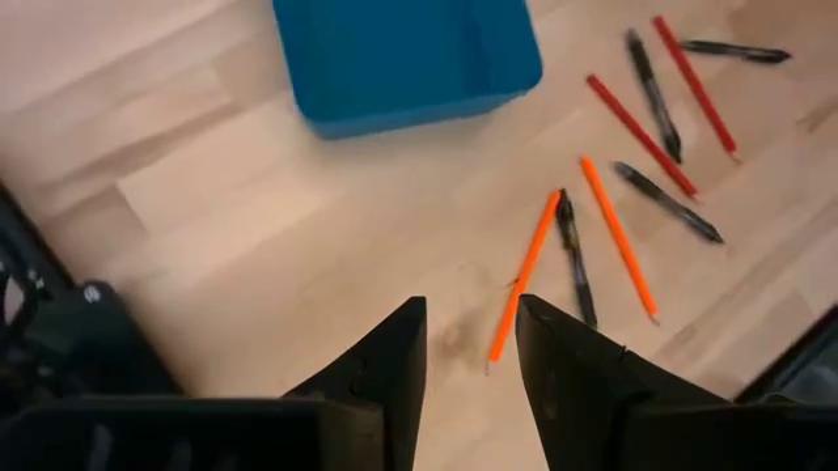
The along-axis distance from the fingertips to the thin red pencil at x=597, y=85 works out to 33.1 centimeters.
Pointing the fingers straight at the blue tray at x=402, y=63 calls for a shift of 2.9 centimeters to the left and 7.3 centimeters up.
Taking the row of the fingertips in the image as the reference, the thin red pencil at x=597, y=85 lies above it.
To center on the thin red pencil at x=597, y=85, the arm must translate right.
